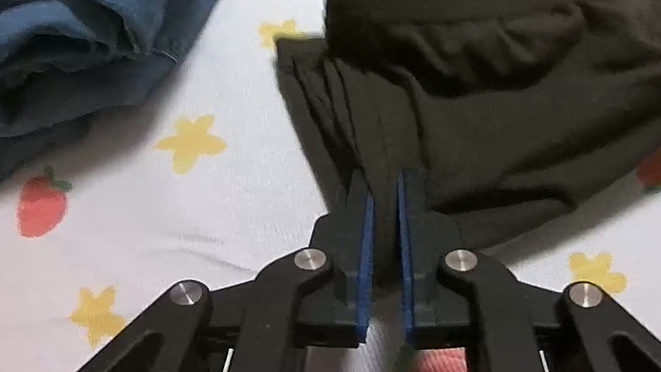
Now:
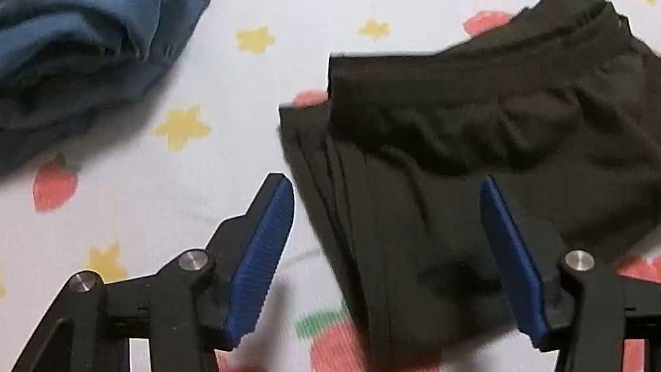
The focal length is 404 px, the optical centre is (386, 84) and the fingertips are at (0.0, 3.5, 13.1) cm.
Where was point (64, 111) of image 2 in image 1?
[52, 117]
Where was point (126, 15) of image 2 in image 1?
[122, 2]
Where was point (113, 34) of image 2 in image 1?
[106, 25]
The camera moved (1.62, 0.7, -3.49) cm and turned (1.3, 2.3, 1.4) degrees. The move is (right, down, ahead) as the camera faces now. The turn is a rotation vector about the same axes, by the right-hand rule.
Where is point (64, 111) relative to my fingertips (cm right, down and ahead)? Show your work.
Same point in image 1: (52, 117)
Lens distortion: significant, but it mostly cancels in the depth
With the camera's turn undone = (52, 117) rotated by (-1.3, -2.3, -1.4) degrees = (24, 136)
Shift in x = 24 - 64 = -40 px
Pixels from centre = 24 - 386 = -362 px
Depth = (focal length · move right - pixels from centre · move ahead) / shift = (404 · 1.62 - (-362) · (-3.49)) / (-40) = (654.48 - 1263.38) / (-40) = -608.9 / (-40) = 15.2 cm
Right of the camera ≈ -15.9 cm
Down from the camera ≈ 1.3 cm
Offset = (right, down, depth) - fingertips = (-15.9, 1.3, 15.2) - (0.0, 3.5, 13.1) = (-15.9, -2.2, 2.1) cm
Between the fingers? no
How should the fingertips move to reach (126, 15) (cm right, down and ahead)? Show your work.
Same point in image 1: (122, 2)
Lens distortion: too large to triangulate
Estimated depth ≈ 15.0 cm
Right of the camera ≈ -11.5 cm
Down from the camera ≈ -3.1 cm
Offset = (right, down, depth) - fingertips = (-11.5, -3.1, 15.0) - (0.0, 3.5, 13.1) = (-11.5, -6.6, 1.9) cm
Between the fingers? no
